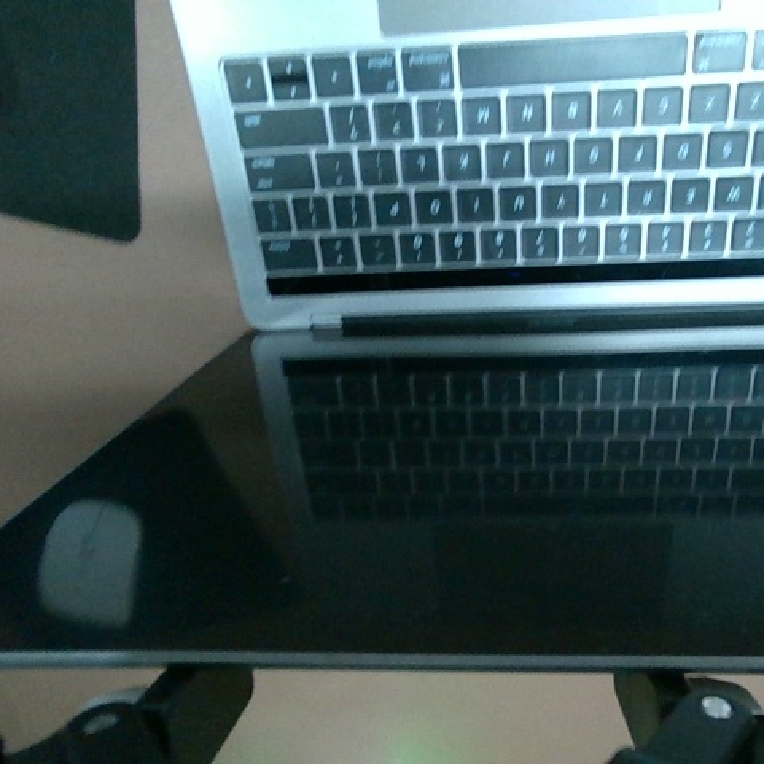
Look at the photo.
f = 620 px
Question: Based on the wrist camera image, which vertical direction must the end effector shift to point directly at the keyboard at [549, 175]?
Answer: Up

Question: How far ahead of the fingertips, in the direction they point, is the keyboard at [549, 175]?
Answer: 11.8cm

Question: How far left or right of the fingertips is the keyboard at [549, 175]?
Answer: Right: 4.3cm

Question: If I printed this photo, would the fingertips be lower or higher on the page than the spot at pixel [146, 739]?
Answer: Higher

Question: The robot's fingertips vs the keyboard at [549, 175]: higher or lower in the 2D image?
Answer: Lower

